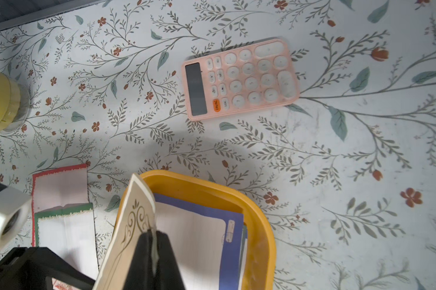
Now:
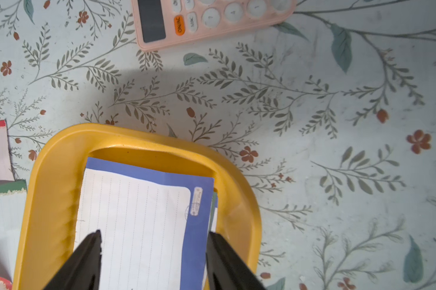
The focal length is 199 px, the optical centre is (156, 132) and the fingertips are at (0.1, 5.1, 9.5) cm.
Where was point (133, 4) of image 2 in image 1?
[185, 90]
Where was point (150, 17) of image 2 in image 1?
[197, 100]
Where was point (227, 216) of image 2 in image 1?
[255, 246]
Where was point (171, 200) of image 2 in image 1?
[210, 228]
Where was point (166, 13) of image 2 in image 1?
[207, 98]
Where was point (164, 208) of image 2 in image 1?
[206, 234]
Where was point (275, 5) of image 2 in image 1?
[284, 94]
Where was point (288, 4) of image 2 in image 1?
[293, 93]
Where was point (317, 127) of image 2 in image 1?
[324, 180]
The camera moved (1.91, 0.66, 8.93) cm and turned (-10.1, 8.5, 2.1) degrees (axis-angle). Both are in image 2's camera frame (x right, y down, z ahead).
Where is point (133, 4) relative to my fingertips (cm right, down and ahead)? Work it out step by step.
In image 1: (185, 90)
Lens distortion: small, but non-square pixels can throw off triangulation
Estimated depth ≈ 18.9 cm
Right of the camera ≈ -2.2 cm
Down from the camera ≈ -11.3 cm
Offset = (right, down, depth) - fingertips = (-2.2, -11.3, 18.9) - (0.1, 5.1, 9.5) = (-2.3, -16.4, 9.4) cm
Between the fingers? no
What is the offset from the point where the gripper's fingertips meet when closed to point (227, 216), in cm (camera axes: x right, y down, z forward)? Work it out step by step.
In image 1: (255, 246)
Lens distortion: small, but non-square pixels can throw off triangulation
Estimated depth ≈ 17.3 cm
Right of the camera ≈ 6.2 cm
Down from the camera ≈ 6.9 cm
Offset = (right, down, depth) - fingertips = (6.2, 6.9, 17.3) - (0.1, 5.1, 9.5) = (6.1, 1.8, 7.8) cm
Between the fingers? no
